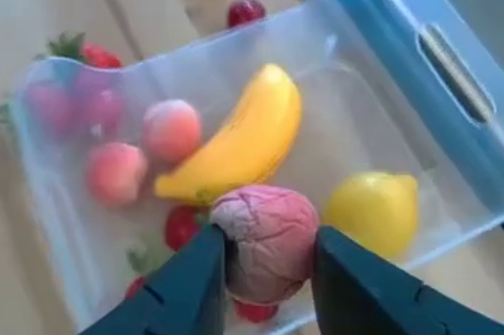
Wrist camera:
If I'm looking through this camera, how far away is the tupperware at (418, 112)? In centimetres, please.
27.7 centimetres
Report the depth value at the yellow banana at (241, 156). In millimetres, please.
234 millimetres
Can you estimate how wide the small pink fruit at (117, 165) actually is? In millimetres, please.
28 millimetres
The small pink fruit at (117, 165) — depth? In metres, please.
0.233 metres
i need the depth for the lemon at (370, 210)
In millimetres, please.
218 millimetres
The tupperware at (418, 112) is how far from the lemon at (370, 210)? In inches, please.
3.5 inches
